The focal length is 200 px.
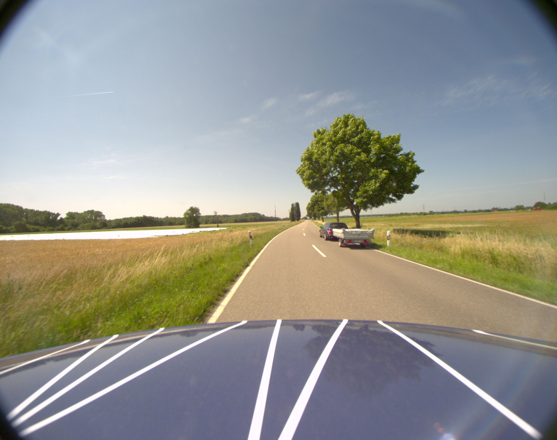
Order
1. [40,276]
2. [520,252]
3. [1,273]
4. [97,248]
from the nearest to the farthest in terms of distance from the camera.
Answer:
[520,252], [40,276], [1,273], [97,248]

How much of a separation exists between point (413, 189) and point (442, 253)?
502 inches

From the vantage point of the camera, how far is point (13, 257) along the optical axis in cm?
1667

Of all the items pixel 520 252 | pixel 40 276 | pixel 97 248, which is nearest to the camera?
pixel 520 252

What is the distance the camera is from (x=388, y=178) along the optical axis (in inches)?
685

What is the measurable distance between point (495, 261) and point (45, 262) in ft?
75.9

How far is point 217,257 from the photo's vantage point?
913 centimetres

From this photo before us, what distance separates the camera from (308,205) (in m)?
75.5

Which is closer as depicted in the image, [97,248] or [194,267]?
[194,267]

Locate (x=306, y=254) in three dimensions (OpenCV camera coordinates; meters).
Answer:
(1.30, 1.57, 9.46)

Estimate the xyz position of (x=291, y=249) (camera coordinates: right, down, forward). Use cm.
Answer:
(70, 157, 1141)

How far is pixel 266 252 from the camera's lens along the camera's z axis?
10268mm

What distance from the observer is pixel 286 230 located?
31599mm

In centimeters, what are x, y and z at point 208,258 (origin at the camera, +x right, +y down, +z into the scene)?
(-300, 152, 823)

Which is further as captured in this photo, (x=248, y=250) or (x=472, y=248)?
(x=248, y=250)

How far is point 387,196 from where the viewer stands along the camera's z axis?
673 inches

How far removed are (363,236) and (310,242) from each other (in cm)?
619

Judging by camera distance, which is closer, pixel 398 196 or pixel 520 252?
pixel 520 252

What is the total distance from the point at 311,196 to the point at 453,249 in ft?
223

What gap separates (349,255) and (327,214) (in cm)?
6322

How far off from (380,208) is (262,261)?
55.3ft

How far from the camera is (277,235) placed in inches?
835

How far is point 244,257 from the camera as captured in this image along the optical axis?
8067mm
